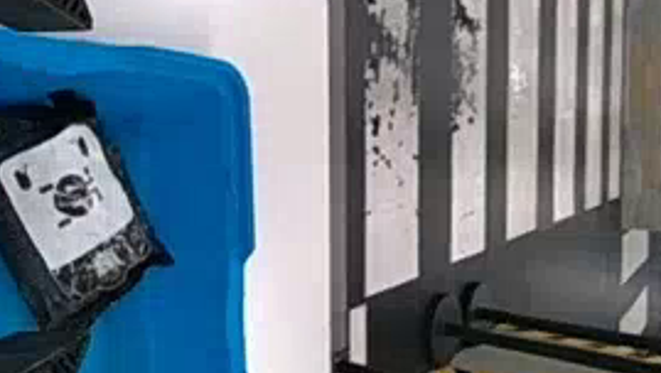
1. how far away is the tray seen at (x=192, y=158) from the camera in this shot
[A] 0.2m
[B] 0.3m
B
2. Along the viewing direction, how far away is pixel (x=492, y=18)?
[A] 2.9m
[B] 5.5m
[C] 10.4m
[D] 19.8m
A
3. Which one is farther, camera-wise: pixel (x=382, y=87) or pixel (x=303, y=322)?
[A] pixel (x=303, y=322)
[B] pixel (x=382, y=87)
B
4. Give me the range from the camera to pixel (x=463, y=342).
[A] 1.5m
[B] 2.7m
[C] 0.5m
[D] 0.8m
B
5. Which is closest to the camera between pixel (x=573, y=268) and pixel (x=423, y=146)?
[A] pixel (x=423, y=146)
[B] pixel (x=573, y=268)
A
6. I'd like the distance from the camera to pixel (x=561, y=369).
[A] 4.2m
[B] 2.5m
B
